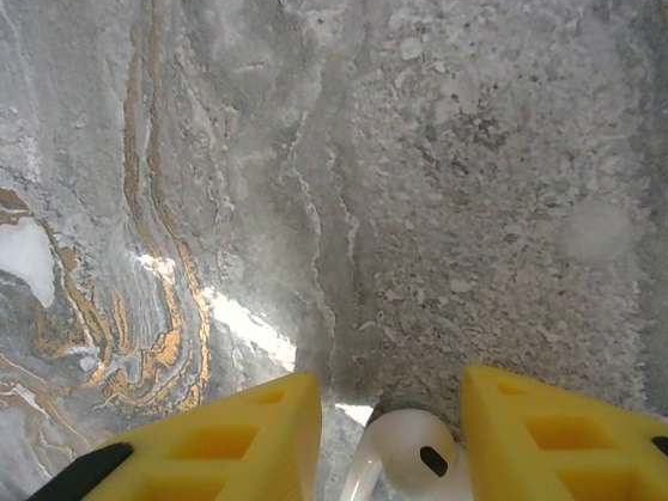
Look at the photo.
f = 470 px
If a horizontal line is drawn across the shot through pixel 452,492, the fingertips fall above it.
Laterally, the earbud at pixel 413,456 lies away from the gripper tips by 5 mm to the right.
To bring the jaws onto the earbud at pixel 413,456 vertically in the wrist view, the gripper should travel 9 mm down.
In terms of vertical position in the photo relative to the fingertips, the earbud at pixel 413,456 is further down.
